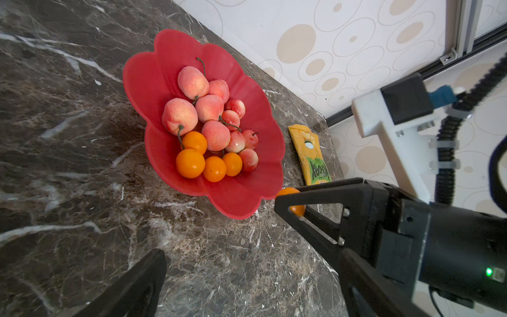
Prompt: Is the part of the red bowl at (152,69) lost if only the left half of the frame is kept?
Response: no

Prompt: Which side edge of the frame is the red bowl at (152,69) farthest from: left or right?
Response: right

